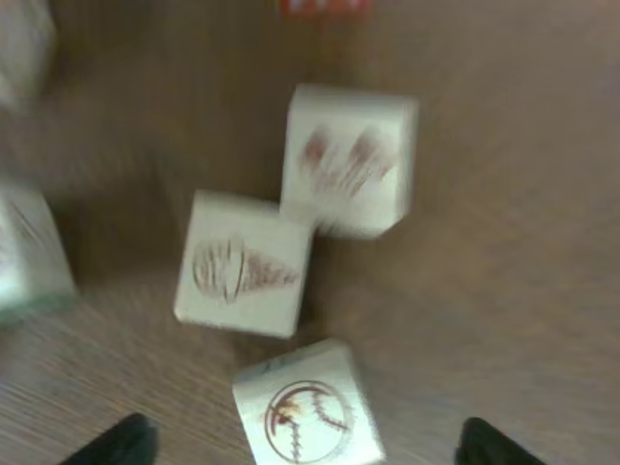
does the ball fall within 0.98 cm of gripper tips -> no
